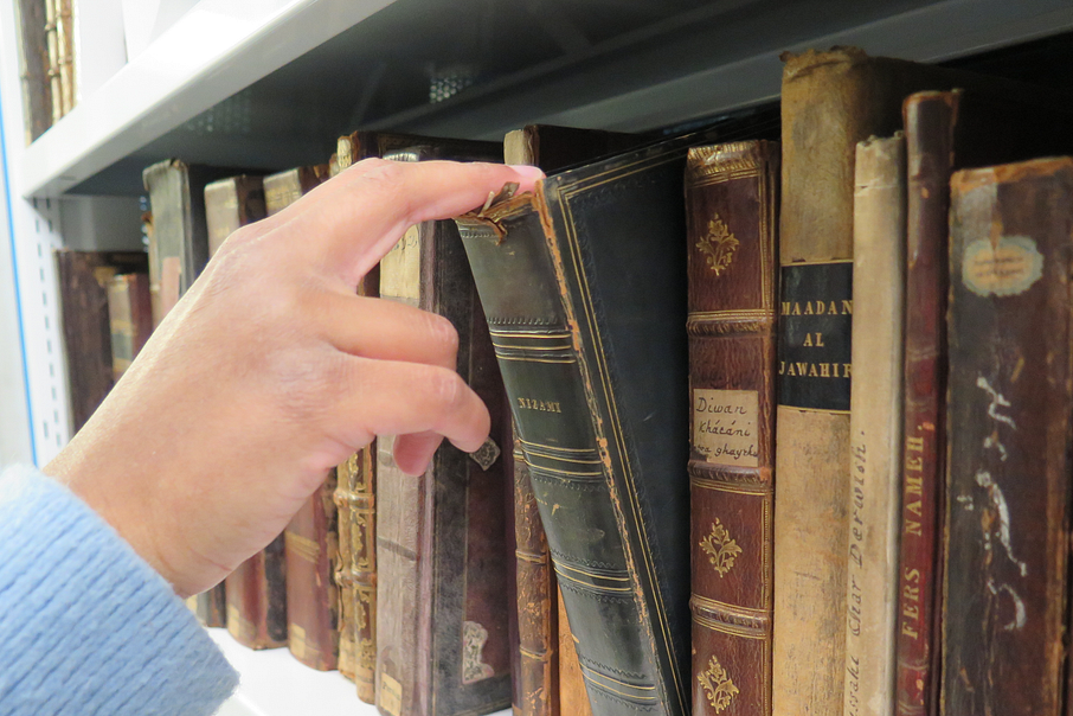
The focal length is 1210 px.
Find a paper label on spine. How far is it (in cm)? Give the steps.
Pixel: (726, 426)
Endpoints: (712, 389), (740, 466)
Apparent size = √((740 - 712)² + (466 - 389)²) = 82 px
Real size ≈ 2.6 cm
Distance from the camera = focal length × real size / apparent size = 1210 × 2.6 / 82 = 38.4 cm
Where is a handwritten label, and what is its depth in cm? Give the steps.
Pixel: (1001, 266)
Endpoints: (961, 270), (1043, 260)
Apparent size = √((1043 - 961)² + (270 - 260)²) = 83 px
Real size ≈ 2.0 cm
Distance from the camera = focal length × real size / apparent size = 1210 × 2.0 / 83 = 29.2 cm
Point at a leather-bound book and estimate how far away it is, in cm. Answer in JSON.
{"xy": [728, 510], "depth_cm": 37.9}
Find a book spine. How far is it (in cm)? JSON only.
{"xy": [572, 512], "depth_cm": 40.7}
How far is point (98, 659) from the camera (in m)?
0.346
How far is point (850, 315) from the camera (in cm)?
34.0
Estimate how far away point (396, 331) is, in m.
0.375
